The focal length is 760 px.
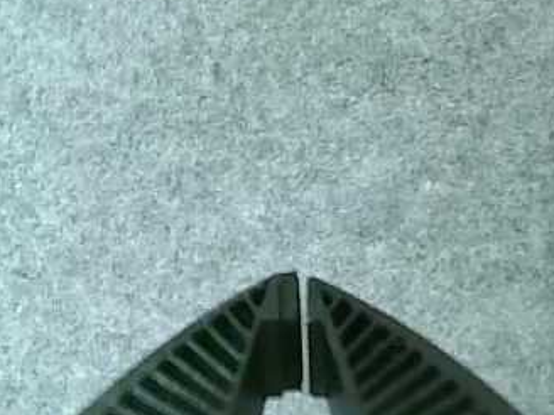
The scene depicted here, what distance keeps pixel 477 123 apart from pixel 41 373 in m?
0.196

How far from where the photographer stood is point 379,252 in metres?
0.256

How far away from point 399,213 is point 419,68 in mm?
51

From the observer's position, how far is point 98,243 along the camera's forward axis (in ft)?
1.021

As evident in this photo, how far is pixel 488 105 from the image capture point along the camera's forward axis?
9.62 inches

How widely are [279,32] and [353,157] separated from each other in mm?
59

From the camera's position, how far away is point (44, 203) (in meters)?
0.327

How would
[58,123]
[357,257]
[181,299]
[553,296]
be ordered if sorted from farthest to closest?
[58,123] > [181,299] > [357,257] > [553,296]

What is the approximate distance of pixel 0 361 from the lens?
1.069ft

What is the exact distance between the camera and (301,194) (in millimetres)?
273

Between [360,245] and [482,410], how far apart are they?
16.2cm

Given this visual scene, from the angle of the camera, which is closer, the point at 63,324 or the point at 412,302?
the point at 412,302

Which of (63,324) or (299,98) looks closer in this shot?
(299,98)

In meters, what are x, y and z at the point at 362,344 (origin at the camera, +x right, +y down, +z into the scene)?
(0.013, 0.021, 0.117)

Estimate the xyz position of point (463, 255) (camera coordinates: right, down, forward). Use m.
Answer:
(0.060, 0.016, 0.243)

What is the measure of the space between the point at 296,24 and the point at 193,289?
4.17 inches

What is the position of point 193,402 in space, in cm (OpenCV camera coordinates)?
(-1.1, 2.6, 10.5)

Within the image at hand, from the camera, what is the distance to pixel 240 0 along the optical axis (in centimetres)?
29.5

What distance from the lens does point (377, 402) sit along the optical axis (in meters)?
0.104

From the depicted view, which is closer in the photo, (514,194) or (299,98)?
(514,194)

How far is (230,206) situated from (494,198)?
0.098 metres

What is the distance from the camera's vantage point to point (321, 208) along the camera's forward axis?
268 mm

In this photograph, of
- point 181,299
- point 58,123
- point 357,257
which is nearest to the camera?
point 357,257
